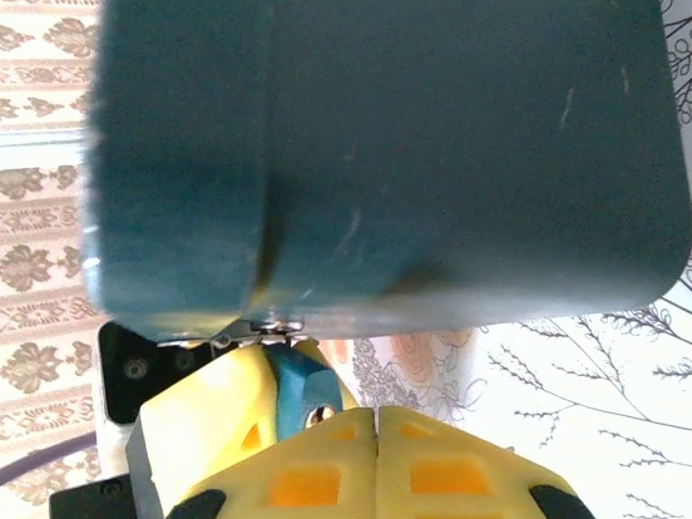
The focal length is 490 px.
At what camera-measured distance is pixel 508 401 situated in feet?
0.50

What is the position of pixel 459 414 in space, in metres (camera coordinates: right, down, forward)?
(0.043, 0.058, 0.183)

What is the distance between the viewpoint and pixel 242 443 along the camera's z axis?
109mm

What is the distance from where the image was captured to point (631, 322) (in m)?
0.10

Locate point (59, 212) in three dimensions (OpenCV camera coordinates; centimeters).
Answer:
(-43.0, -7.1, 75.0)

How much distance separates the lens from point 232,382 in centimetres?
11.4

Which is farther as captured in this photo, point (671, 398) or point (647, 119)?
point (671, 398)

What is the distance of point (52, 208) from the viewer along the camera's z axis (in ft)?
2.46

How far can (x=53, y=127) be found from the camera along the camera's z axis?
742 mm

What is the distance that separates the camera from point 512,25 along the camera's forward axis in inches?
2.38

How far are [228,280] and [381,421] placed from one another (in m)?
0.05

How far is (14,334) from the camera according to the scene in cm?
69.3

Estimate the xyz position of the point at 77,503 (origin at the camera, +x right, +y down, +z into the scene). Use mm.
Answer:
(-81, 73, 152)

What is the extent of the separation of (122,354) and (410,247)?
0.16 metres

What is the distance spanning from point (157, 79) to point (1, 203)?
843mm

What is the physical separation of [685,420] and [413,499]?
7.0cm

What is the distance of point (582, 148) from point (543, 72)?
0.01 meters

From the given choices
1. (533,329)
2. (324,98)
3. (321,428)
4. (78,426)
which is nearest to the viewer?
(324,98)

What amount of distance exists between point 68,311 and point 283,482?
756 mm

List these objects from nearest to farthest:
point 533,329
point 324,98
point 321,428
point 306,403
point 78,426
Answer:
point 324,98 < point 321,428 < point 306,403 < point 533,329 < point 78,426

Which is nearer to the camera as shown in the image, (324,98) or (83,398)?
(324,98)

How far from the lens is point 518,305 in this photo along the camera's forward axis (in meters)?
0.07

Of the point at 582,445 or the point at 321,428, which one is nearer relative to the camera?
the point at 321,428
